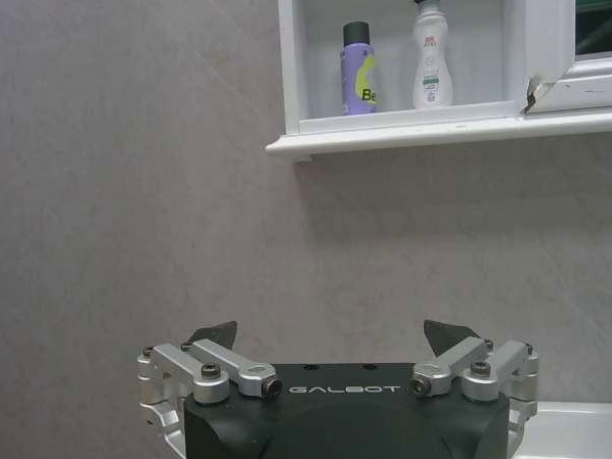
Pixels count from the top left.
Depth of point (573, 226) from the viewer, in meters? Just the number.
0.515
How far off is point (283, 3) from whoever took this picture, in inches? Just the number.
18.9
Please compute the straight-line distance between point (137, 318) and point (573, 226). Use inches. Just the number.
26.4
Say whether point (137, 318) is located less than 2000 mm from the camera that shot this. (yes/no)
Yes.
